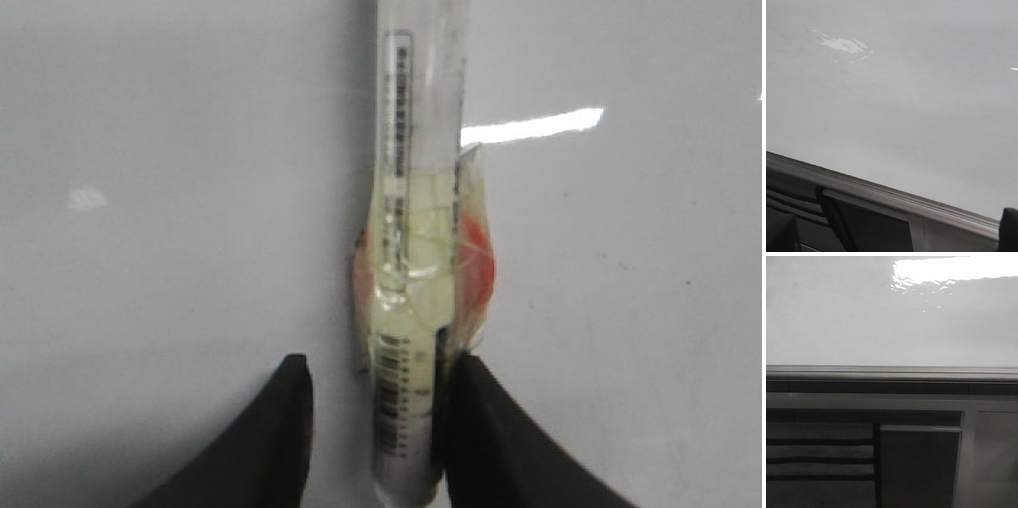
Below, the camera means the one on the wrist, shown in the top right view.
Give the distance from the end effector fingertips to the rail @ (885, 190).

Approximately 20 cm.

